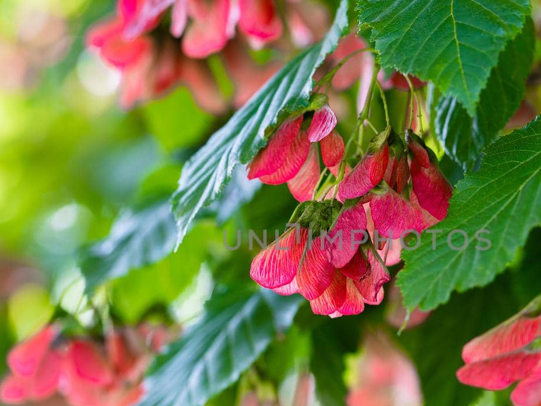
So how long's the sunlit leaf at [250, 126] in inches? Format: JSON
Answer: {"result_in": 3.1}
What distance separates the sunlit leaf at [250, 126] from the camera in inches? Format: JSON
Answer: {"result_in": 14.3}
